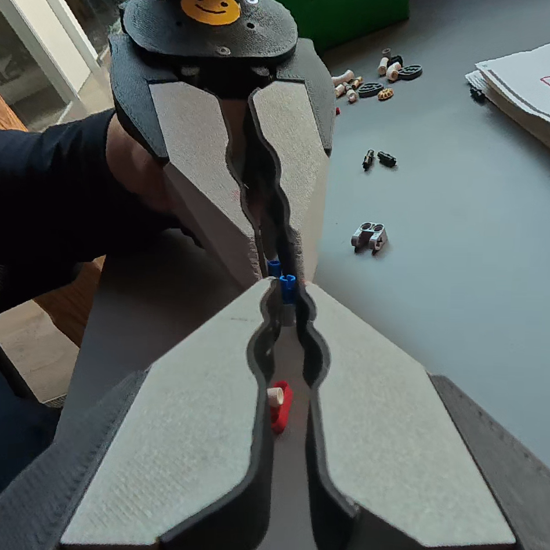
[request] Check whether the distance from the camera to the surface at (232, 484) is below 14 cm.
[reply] yep
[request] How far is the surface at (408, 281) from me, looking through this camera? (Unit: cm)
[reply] about 23.7 cm
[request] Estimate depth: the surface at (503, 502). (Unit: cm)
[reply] about 6.5 cm
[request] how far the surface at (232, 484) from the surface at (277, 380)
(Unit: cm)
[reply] about 15.4 cm
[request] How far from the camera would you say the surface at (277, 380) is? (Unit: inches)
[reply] about 8.7 in
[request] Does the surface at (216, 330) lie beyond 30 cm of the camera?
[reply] nope
